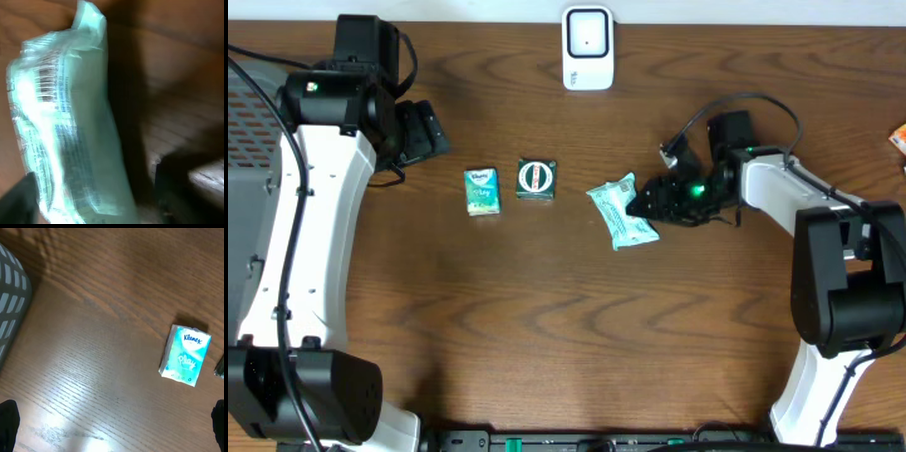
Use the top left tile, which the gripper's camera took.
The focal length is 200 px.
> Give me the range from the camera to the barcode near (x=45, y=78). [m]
Somewhere near 0.080m.
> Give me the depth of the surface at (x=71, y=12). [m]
About 0.107m from the camera.
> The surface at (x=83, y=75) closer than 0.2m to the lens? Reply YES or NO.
YES.
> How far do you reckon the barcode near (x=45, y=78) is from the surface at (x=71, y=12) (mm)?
49mm
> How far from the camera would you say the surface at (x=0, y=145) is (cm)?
Maybe 23.0cm.
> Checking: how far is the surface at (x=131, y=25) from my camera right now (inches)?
The camera is 3.5in from the surface at (x=131, y=25).
